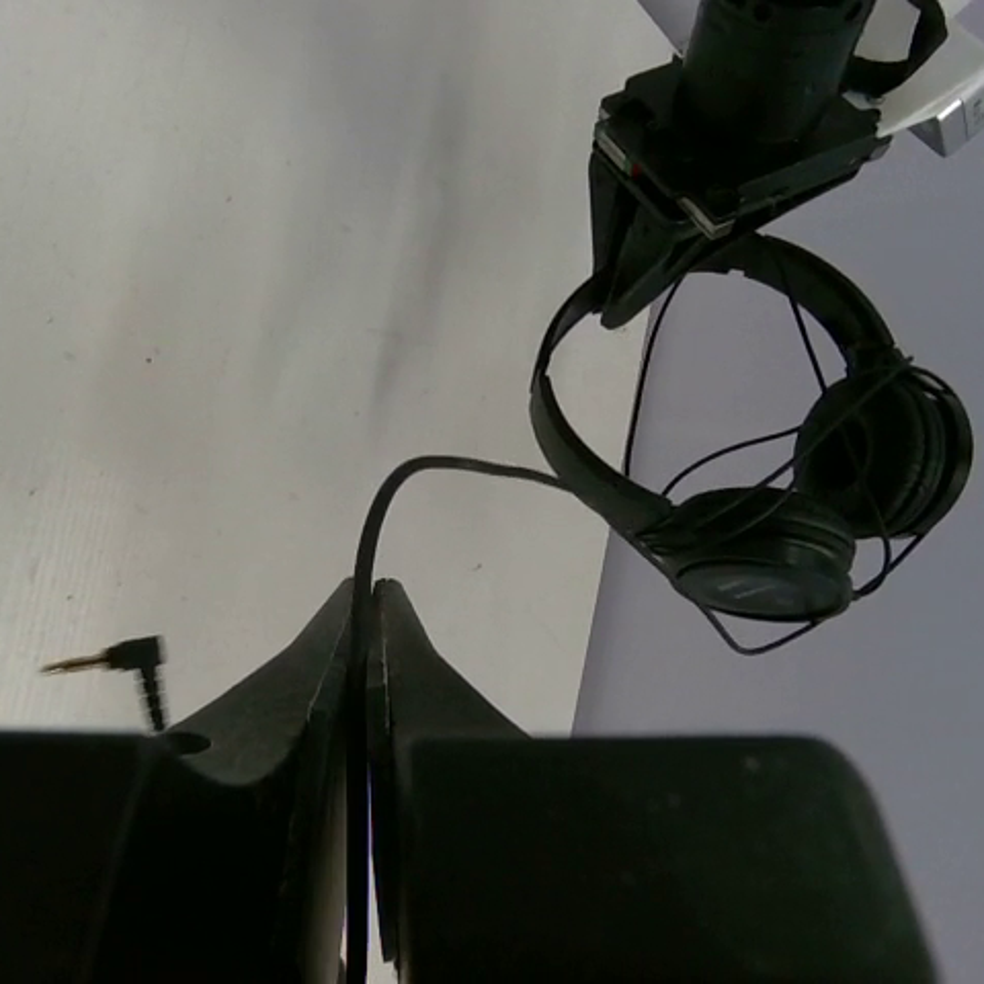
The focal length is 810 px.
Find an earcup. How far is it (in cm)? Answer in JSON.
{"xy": [765, 554], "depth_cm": 29.2}
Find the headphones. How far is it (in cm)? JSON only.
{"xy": [884, 441], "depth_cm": 31.8}
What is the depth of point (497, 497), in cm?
61.2
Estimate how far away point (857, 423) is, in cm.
32.6
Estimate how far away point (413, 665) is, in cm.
9.9
